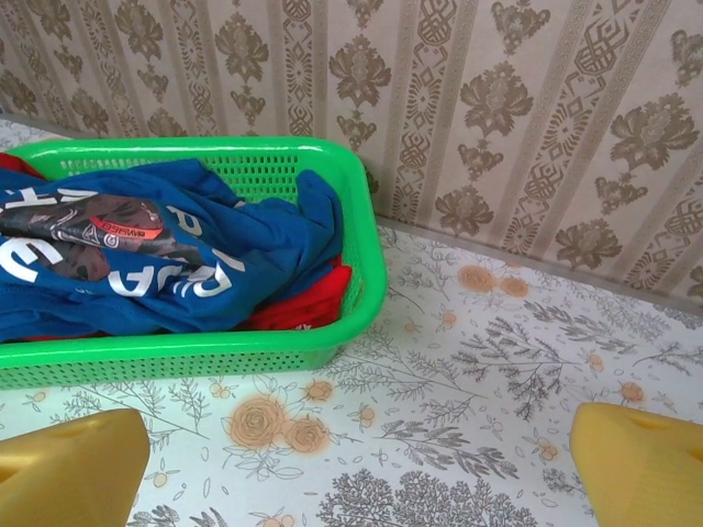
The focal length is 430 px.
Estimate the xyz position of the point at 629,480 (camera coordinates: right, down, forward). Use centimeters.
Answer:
(4.9, 3.9, 7.6)

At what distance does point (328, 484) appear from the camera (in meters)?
0.31

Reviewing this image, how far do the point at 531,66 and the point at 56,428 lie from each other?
1.397 feet

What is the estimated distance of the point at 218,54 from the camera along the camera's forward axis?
1.616 ft

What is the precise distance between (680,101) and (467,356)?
0.28m

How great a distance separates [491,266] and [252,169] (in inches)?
11.22

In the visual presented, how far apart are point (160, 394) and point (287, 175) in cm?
25.4

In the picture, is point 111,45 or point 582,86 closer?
point 582,86

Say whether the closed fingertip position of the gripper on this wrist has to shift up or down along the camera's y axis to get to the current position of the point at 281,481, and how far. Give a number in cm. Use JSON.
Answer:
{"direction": "down", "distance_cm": 12.5}

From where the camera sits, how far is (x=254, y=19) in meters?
0.45

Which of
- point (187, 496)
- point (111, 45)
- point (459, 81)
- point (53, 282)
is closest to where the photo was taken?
point (53, 282)

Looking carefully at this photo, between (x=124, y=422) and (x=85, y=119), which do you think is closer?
(x=124, y=422)

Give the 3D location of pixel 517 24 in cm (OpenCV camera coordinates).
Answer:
(14.1, -20.5, 36.6)

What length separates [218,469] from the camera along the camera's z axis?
1.038 feet

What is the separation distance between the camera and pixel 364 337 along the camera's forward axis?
40.5 cm

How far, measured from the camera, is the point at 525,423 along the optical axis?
0.35m

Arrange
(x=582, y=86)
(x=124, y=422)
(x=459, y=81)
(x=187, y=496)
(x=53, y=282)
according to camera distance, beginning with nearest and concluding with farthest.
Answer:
(x=124, y=422), (x=53, y=282), (x=187, y=496), (x=582, y=86), (x=459, y=81)

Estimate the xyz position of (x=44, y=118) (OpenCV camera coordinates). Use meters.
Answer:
(-0.501, -0.235, 0.685)

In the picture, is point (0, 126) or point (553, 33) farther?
point (0, 126)

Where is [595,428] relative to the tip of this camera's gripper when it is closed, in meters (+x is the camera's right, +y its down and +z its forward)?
(0.047, -0.002, -0.008)

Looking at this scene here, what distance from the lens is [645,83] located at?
36.0 centimetres

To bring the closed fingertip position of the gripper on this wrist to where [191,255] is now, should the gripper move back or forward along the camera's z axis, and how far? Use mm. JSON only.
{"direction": "forward", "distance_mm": 192}

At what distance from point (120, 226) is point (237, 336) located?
109 mm

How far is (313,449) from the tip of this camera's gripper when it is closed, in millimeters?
263

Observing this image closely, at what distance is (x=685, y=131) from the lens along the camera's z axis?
0.37 meters

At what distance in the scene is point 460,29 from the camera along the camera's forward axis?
0.38 meters

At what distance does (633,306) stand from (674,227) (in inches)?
3.53
